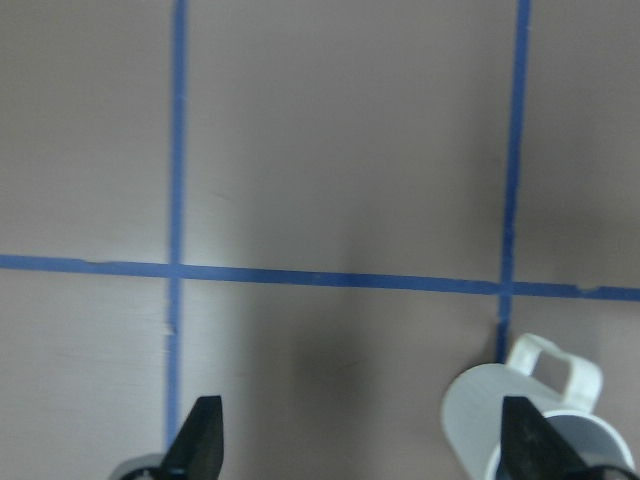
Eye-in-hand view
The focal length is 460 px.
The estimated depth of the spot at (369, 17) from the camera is 373 mm.
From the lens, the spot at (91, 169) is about 373 mm away.
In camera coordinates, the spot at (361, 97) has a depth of 376 mm.
